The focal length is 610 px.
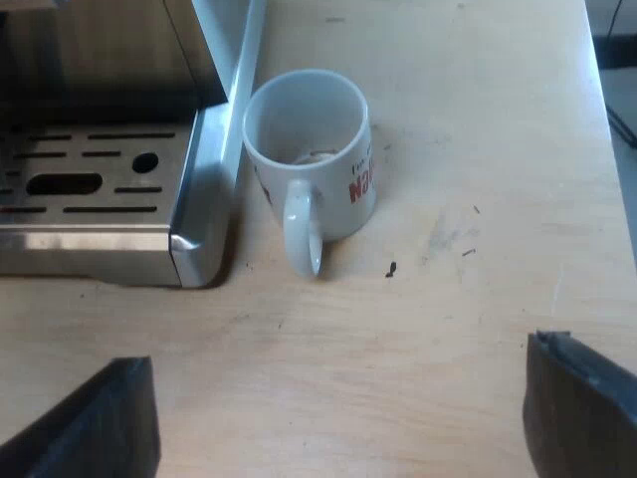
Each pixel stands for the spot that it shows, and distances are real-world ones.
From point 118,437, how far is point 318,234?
1.051 ft

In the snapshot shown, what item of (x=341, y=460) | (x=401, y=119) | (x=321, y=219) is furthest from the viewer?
(x=401, y=119)

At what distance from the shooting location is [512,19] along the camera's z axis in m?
0.539

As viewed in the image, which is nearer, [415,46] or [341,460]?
[341,460]

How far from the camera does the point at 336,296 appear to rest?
0.427 m

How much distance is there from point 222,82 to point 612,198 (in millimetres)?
294

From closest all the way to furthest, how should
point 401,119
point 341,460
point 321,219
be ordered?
point 341,460, point 321,219, point 401,119

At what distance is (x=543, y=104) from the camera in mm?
490

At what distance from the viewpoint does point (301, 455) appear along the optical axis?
377 mm

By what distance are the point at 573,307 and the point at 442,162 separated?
5.73 inches

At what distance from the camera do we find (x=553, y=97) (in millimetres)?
492

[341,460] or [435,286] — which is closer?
[341,460]

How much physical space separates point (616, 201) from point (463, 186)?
0.352ft

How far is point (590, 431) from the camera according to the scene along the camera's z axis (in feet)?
0.286

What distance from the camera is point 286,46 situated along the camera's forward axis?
1.815 ft

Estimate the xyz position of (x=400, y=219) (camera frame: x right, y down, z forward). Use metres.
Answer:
(0.054, -0.023, 0.452)

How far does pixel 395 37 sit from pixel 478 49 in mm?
73

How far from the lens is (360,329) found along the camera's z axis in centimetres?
41.3

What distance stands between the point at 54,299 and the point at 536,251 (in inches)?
13.75

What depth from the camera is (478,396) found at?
38.3 cm

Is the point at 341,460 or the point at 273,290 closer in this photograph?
the point at 341,460

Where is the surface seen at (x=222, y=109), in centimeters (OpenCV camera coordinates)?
(-7.8, -10.5, 45.4)

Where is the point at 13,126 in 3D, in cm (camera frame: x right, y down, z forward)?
(-23.8, -9.3, 46.4)
